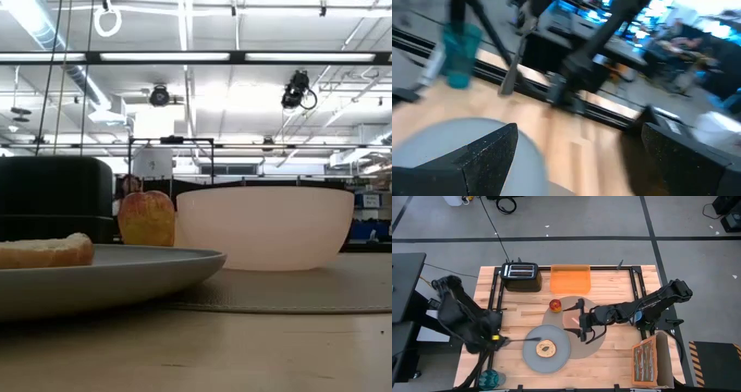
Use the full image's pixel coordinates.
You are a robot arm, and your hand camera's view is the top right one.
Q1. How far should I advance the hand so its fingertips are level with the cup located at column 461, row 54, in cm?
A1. 35.4

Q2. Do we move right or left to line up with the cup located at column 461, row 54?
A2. left

